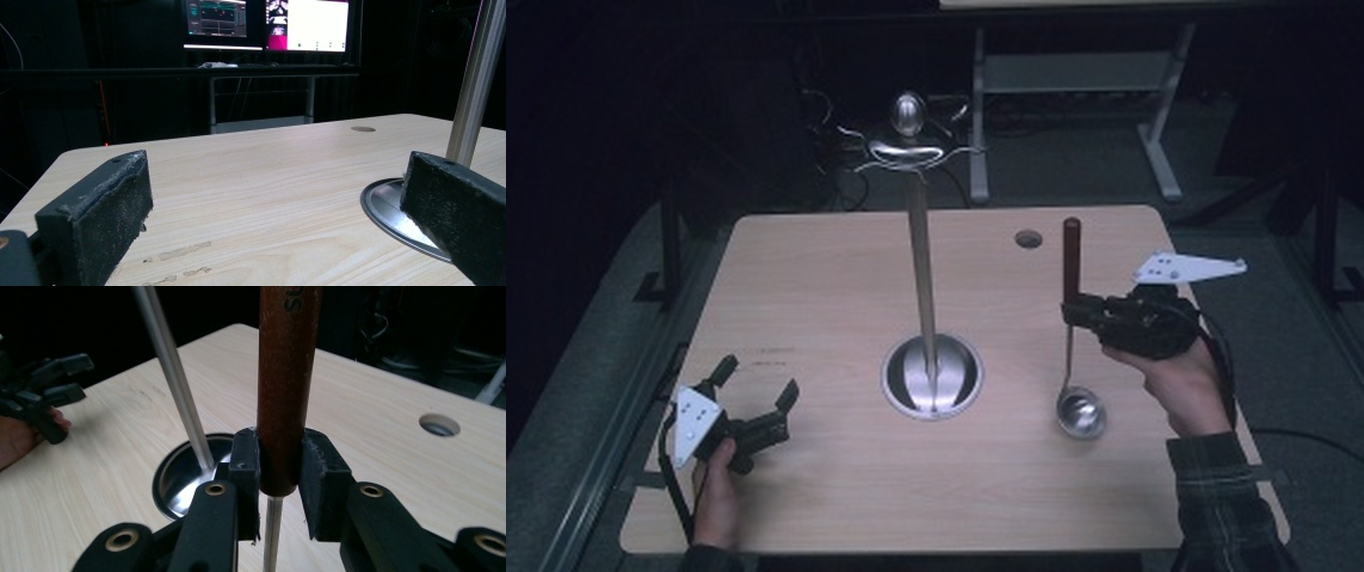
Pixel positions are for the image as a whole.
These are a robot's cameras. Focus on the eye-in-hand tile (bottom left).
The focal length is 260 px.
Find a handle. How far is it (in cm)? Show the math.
Pixel: (287, 375)
Edges: (258, 389), (308, 392)
Span in pixels = √((308 - 258)² + (392 - 389)²) = 50 px
Real span ≈ 1.6 cm
Distance from the camera = focal length × real span / span in pixels = 260 × 1.6 / 50 = 8.3 cm
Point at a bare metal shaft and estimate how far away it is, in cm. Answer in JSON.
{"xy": [272, 530], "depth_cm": 12.5}
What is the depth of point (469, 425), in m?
0.36
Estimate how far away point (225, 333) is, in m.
0.67
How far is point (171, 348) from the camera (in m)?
0.22
